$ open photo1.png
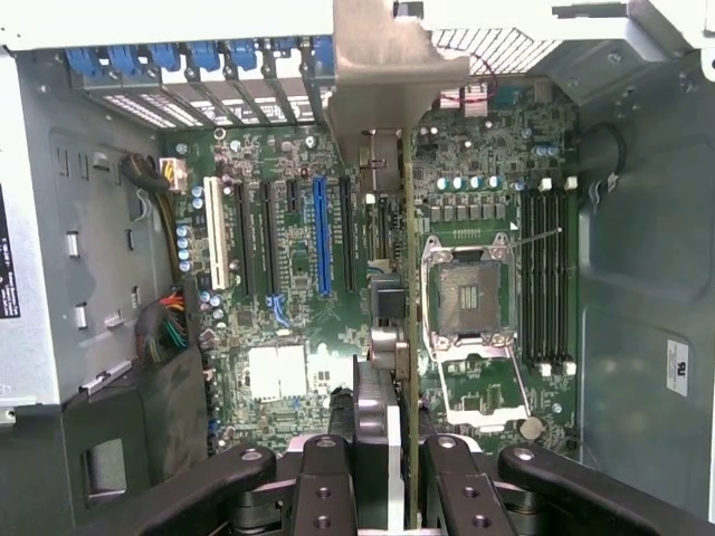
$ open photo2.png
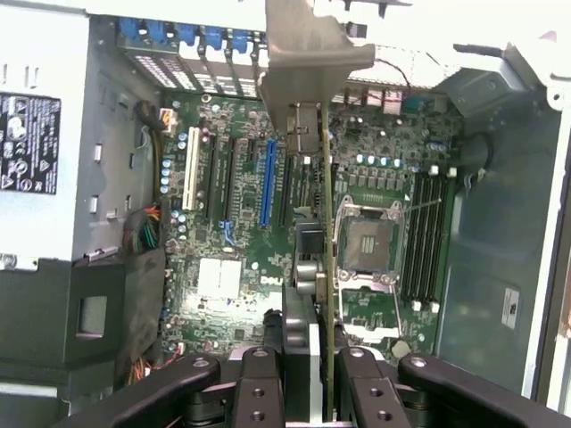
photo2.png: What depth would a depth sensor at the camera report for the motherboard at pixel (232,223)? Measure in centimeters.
Roughly 38.2 centimeters from the viewpoint.
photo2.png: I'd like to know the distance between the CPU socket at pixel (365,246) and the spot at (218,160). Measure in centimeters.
18.6 centimeters or so.
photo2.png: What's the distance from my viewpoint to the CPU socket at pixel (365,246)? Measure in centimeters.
Its depth is about 38.7 centimeters.
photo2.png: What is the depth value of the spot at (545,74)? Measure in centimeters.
It's 23.7 centimeters away.
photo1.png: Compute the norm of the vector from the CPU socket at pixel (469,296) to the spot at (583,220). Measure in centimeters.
Looks like 10.8 centimeters.
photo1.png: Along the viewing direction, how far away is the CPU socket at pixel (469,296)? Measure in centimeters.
The camera is 35.7 centimeters from the CPU socket at pixel (469,296).
